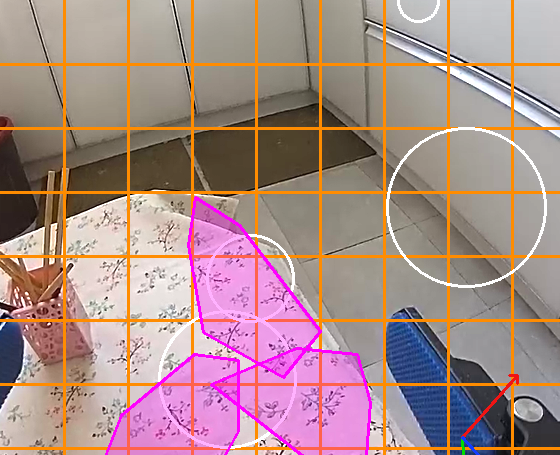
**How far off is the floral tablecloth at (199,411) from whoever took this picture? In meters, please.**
0.449

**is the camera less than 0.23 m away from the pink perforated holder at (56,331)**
nope

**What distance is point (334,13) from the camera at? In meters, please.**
1.147

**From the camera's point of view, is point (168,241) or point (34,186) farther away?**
point (34,186)

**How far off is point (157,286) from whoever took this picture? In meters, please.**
0.601

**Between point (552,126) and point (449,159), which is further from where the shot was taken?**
point (449,159)

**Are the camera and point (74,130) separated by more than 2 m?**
nope

